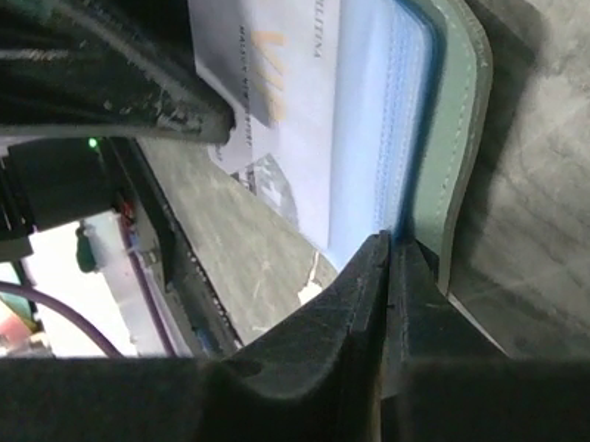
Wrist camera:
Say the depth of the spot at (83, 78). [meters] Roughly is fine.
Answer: ~0.17 m
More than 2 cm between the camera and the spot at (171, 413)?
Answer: yes
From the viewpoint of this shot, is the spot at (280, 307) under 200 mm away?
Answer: no
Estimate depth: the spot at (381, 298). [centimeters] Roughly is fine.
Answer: ~11 cm
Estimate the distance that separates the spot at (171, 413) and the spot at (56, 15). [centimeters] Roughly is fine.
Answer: ~14 cm
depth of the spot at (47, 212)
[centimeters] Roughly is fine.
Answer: ~46 cm
